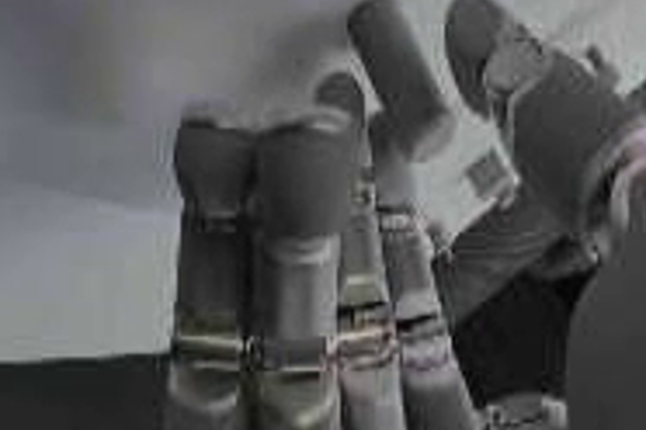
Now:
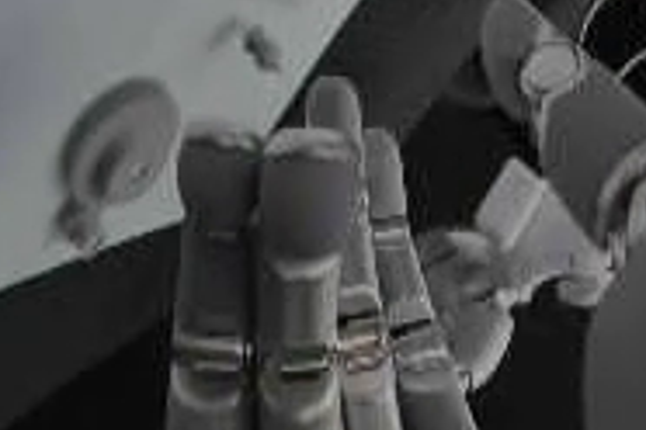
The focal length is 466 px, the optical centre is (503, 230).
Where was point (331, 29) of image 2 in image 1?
[472, 215]
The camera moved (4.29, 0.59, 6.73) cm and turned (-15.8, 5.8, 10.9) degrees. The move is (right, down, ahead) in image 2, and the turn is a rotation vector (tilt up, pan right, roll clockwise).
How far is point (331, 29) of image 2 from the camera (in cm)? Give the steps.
In image 1: (472, 215)
Lens distortion: too large to triangulate
Estimated depth ≈ 29.4 cm
